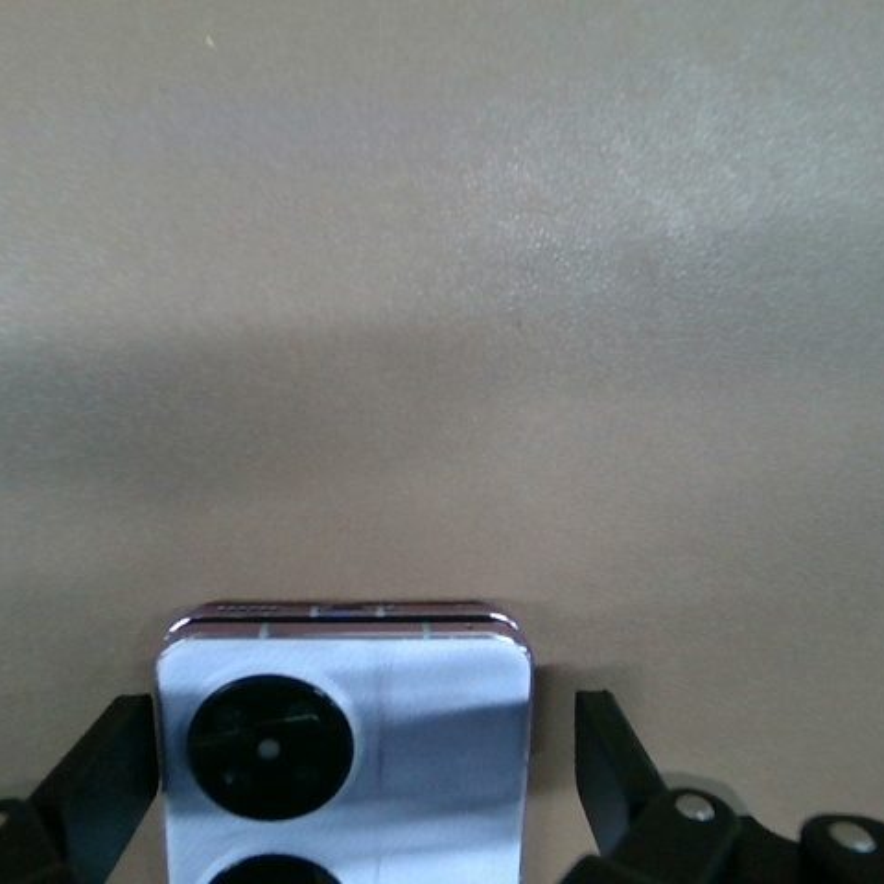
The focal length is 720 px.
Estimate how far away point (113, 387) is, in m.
0.140
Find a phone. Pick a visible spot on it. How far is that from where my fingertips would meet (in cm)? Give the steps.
Where the fingertips would meet: at (366, 704), depth: about 16.4 cm
Phone: at (347, 746), depth: about 13.7 cm
Ahead = object depth - fingertip depth = 13.7 - 16.4 = -2.7 cm
Right of the fingertips: about -0.2 cm
Down from the fingertips: about -0.2 cm
Distance = sqrt(ahead^2 + right^2 + down^2) = sqrt((-2.7)^2 + (-0.2)^2 + (-0.2)^2) = 2.7 cm
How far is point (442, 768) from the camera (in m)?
0.141
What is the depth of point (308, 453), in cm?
14.4
